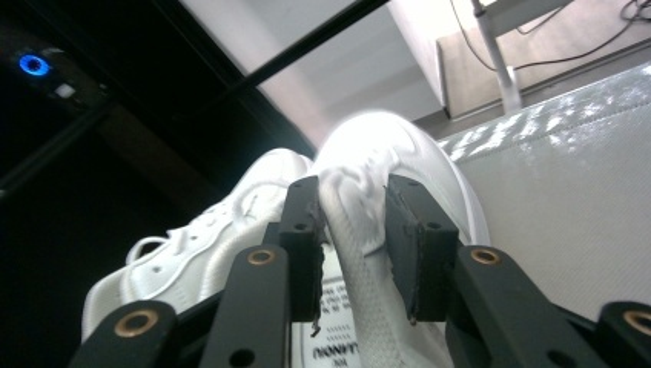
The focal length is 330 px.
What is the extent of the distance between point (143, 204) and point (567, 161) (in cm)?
130.3

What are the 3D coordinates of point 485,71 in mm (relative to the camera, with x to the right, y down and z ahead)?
(823, -571, 1691)

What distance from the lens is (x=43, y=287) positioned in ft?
3.070

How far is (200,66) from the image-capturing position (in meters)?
1.177

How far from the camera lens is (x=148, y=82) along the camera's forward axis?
1.230 metres

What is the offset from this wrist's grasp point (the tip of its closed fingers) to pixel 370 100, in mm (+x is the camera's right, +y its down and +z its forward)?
(220, -414, 1530)

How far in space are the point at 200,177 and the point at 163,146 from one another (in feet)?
0.613

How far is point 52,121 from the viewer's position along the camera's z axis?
1.029 meters

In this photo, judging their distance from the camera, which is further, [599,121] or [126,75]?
[126,75]

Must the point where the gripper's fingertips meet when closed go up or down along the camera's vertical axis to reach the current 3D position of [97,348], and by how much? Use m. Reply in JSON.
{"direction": "down", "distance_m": 0.019}

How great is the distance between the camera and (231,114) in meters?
1.367

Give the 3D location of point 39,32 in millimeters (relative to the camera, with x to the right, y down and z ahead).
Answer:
(-894, -472, 1041)

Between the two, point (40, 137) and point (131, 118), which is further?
point (131, 118)

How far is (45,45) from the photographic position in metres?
1.043

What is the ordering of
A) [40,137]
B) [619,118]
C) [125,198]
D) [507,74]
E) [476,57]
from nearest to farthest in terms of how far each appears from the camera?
1. [619,118]
2. [40,137]
3. [125,198]
4. [507,74]
5. [476,57]

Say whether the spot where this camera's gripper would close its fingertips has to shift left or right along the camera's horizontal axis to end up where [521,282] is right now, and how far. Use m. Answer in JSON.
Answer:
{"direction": "right", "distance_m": 0.030}

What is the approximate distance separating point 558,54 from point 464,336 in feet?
5.994

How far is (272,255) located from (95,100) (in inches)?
52.58

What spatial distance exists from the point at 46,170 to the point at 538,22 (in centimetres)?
219.1

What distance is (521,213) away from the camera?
0.590ft

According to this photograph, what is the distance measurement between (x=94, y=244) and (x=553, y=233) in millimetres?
1244

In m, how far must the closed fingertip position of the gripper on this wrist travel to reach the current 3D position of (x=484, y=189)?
0.128

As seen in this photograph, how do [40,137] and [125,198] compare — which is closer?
[40,137]

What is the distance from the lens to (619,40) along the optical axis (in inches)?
51.87

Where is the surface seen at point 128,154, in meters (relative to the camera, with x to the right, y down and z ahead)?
(-0.718, -0.107, 1.216)

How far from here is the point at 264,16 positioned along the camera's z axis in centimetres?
142.7

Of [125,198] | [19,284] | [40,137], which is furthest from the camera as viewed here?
[125,198]
